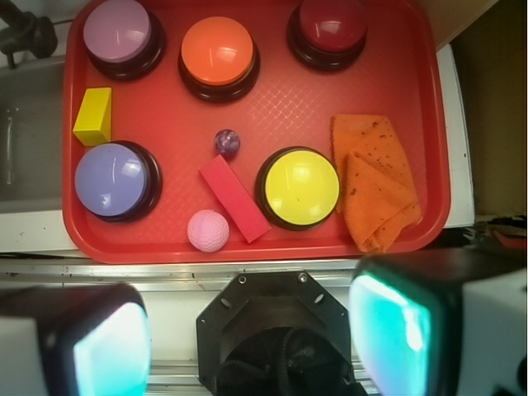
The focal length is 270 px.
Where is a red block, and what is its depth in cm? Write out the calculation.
Position in the image: (233, 198)
Endpoints: (209, 162), (260, 235)
Apparent size = √((260 - 209)² + (235 - 162)²) = 89 px
Real size ≈ 9.0 cm
Distance from the camera = focal length × real size / apparent size = 270 × 9.0 / 89 = 27.3 cm
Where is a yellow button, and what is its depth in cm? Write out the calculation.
Position in the image: (301, 188)
Endpoints: (255, 188), (339, 188)
Apparent size = 339 - 255 = 84 px
Real size ≈ 8.2 cm
Distance from the camera = focal length × real size / apparent size = 270 × 8.2 / 84 = 26.4 cm
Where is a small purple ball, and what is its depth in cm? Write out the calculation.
Position in the image: (227, 143)
Endpoints: (215, 135), (238, 150)
Apparent size = √((238 - 215)² + (150 - 135)²) = 27 px
Real size ≈ 2.7 cm
Distance from the camera = focal length × real size / apparent size = 270 × 2.7 / 27 = 27.0 cm
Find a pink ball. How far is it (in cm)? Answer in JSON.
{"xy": [207, 230], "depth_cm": 26.1}
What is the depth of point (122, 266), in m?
0.280
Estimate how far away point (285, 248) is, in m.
0.277
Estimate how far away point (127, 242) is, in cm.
28.4
